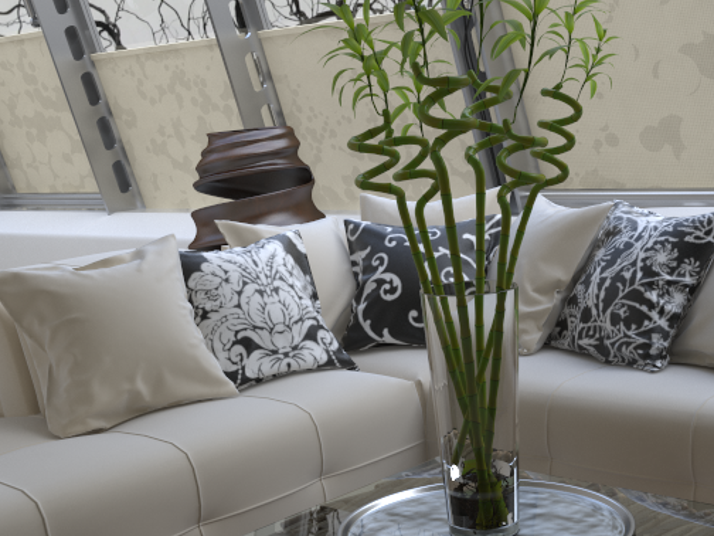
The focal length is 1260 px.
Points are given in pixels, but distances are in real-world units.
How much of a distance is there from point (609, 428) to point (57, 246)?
208 inches

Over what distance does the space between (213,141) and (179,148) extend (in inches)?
71.9

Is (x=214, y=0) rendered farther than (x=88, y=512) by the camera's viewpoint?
Yes

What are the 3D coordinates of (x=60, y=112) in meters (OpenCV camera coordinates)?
(-1.97, -1.03, 8.33)

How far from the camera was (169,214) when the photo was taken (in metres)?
7.64

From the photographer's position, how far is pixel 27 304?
3.64 m

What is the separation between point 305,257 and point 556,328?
87cm

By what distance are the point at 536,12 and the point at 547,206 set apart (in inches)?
81.8

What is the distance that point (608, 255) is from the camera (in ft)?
12.9

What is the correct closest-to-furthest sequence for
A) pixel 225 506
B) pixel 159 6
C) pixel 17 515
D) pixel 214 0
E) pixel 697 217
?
1. pixel 17 515
2. pixel 225 506
3. pixel 697 217
4. pixel 214 0
5. pixel 159 6

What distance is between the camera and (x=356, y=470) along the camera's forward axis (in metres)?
3.71

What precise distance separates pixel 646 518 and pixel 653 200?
3055 millimetres

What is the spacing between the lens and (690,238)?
3764 mm

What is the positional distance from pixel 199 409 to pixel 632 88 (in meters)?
2.72

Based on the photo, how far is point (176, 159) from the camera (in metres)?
7.74

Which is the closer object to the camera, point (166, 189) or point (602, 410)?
point (602, 410)

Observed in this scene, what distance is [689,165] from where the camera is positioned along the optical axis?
542 cm

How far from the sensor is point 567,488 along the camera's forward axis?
286 centimetres

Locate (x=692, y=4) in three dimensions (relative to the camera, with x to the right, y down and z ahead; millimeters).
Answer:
(1350, -1059, 5090)

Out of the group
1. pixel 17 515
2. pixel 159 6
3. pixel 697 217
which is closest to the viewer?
pixel 17 515

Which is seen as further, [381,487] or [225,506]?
[225,506]

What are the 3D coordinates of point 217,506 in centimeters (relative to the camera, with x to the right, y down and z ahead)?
(-37, 63, 333)

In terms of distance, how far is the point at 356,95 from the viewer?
269 centimetres
